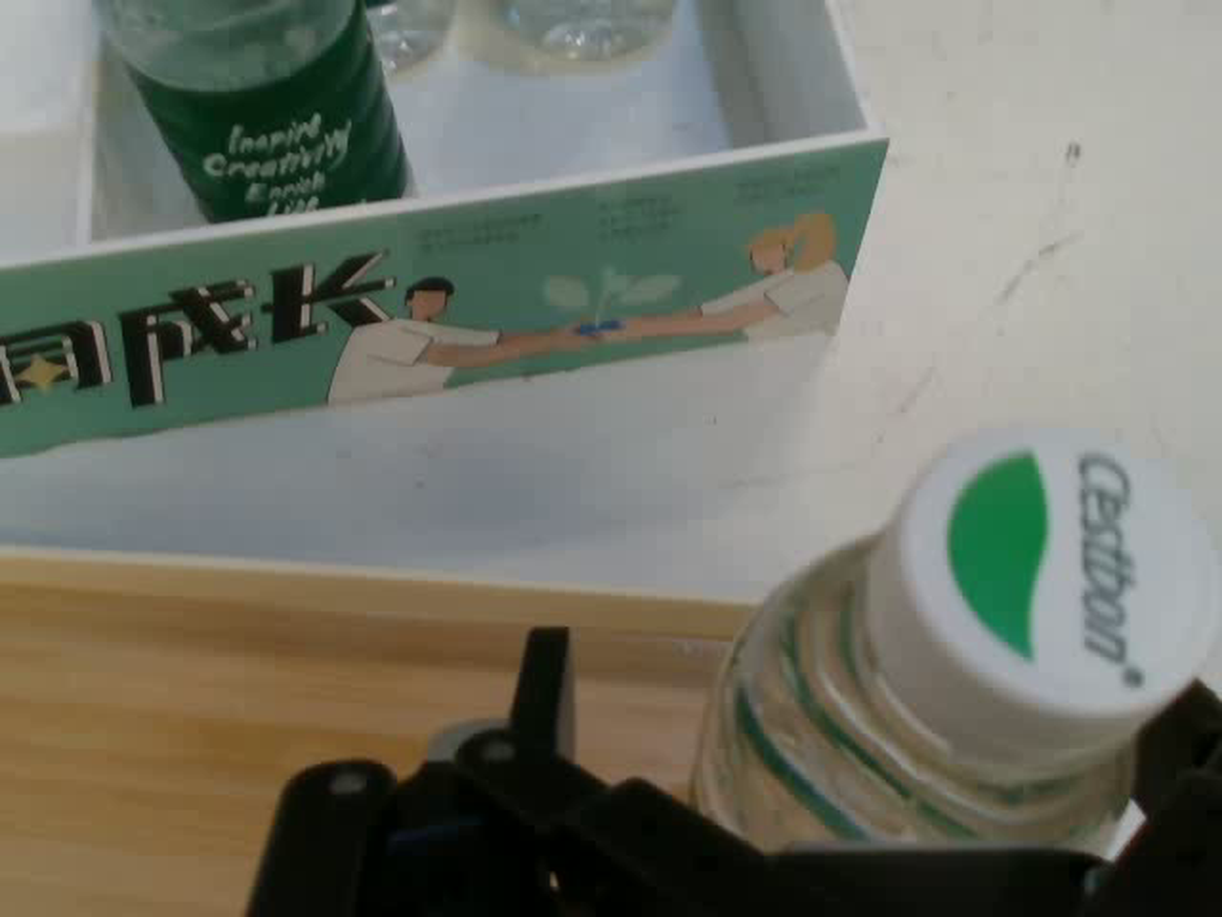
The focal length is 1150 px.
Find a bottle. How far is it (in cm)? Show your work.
Pixel: (264, 90)
Edge pixels: (149, 112), (382, 84)
Size in pixels = sqrt((382 - 149)**2 + (112 - 84)**2) = 235 px
Physical size ~ 5.7 cm
Depth = focal length * physical size / size in pixels = 1150 * 5.7 / 235 = 27.9 cm
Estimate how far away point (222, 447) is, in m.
0.338
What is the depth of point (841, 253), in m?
0.319
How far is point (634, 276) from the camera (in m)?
0.312
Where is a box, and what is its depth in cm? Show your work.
Pixel: (659, 201)
Edge pixels: (42, 256), (883, 136)
Size in pixels = sqrt((883 - 42)**2 + (256 - 136)**2) = 850 px
Physical size ~ 20.1 cm
Depth = focal length * physical size / size in pixels = 1150 * 20.1 / 850 = 27.2 cm
